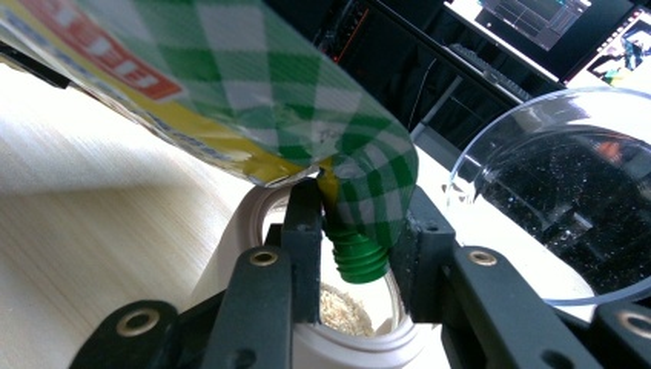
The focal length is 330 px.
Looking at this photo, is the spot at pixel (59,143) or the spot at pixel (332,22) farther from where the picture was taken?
The spot at pixel (332,22).
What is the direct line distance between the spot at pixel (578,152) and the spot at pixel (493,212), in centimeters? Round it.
4 centimetres.
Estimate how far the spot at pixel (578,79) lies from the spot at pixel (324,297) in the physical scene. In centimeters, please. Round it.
181 centimetres.
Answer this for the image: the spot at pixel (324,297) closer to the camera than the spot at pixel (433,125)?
Yes.
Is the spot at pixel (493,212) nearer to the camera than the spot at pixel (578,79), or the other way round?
The spot at pixel (493,212).
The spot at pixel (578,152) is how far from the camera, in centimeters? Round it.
12 centimetres.
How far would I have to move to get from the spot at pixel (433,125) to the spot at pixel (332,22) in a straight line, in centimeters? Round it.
94 centimetres.
